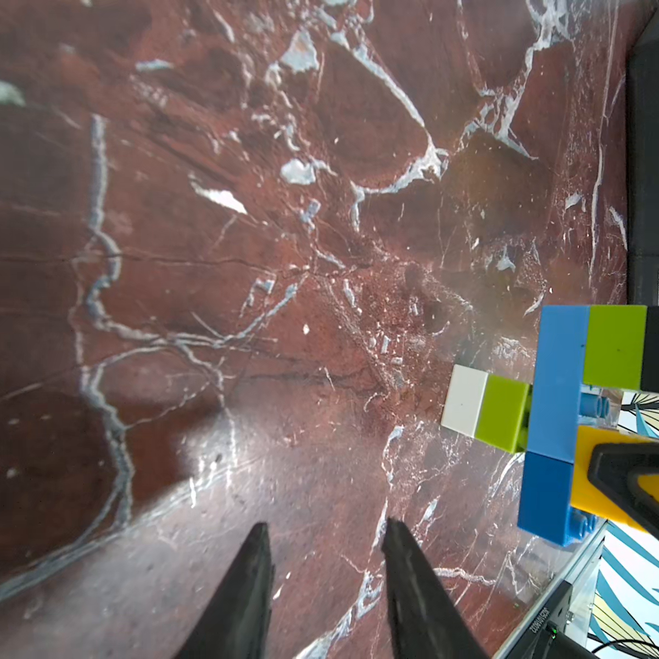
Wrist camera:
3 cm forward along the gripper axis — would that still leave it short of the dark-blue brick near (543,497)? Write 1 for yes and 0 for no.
1

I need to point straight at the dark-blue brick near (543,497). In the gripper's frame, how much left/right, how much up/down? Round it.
Move 4 in right and 2 in down.

